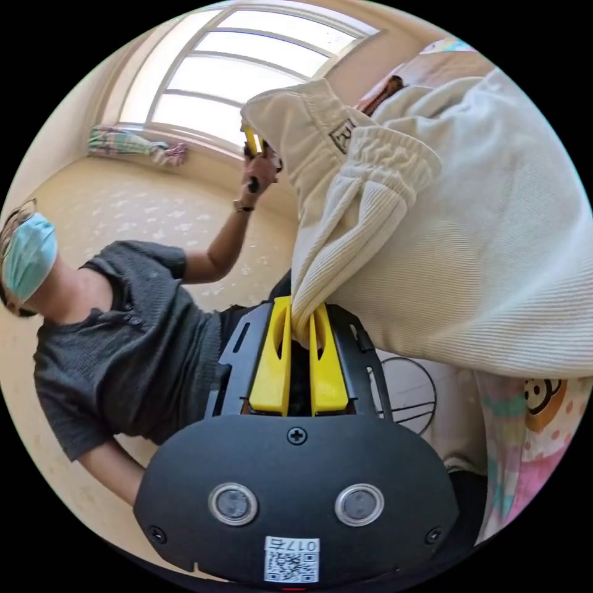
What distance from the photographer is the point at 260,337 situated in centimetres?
8.5

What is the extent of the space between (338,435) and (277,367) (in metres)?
0.038

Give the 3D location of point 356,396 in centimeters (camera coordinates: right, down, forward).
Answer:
(2.3, 3.7, 6.0)

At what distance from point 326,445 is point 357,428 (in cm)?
1.1

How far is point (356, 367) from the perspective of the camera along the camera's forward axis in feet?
0.232

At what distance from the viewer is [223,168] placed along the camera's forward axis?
103.4cm

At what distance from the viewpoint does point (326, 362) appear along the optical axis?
7.4 centimetres

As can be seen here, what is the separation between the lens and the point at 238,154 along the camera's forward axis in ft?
3.170

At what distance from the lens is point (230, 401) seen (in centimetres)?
5.8

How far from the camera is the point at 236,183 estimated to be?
3.731ft

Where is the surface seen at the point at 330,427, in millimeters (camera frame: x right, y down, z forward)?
(10, 39, 45)

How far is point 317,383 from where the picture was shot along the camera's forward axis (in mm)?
66

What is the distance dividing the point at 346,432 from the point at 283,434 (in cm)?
1.9

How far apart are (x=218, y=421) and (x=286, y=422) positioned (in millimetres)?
23

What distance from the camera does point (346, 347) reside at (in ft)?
0.262

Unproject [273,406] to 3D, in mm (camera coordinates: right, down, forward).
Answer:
(-9, 39, 58)

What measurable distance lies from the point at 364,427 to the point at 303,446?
0.020 m
